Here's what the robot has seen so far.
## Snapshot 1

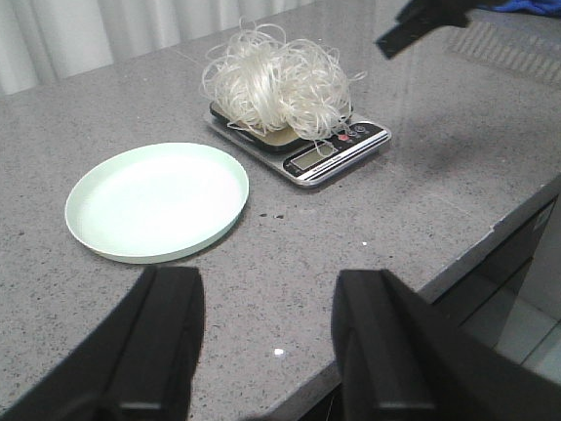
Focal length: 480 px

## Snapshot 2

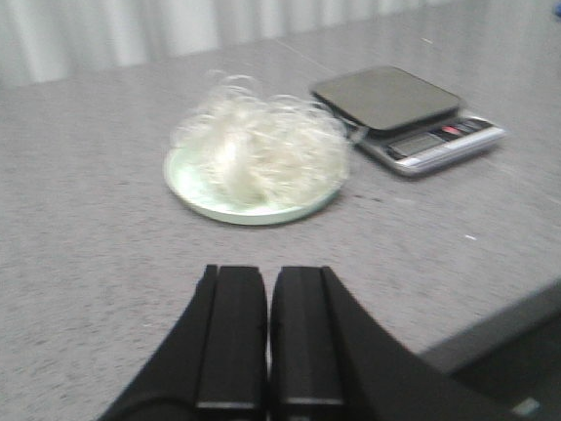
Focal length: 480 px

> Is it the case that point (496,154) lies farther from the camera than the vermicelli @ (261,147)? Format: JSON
{"value": true}
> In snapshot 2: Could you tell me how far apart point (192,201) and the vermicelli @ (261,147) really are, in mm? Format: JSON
{"value_mm": 81}
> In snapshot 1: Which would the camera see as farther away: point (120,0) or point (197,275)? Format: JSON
{"value": "point (120,0)"}
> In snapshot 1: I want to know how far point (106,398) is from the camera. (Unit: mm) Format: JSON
{"value_mm": 73}
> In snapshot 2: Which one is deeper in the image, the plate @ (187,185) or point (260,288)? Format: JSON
{"value": "plate @ (187,185)"}
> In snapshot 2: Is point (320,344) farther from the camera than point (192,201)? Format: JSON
{"value": false}
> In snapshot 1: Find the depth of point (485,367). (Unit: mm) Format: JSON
{"value_mm": 76}
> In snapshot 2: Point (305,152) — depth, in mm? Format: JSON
{"value_mm": 441}
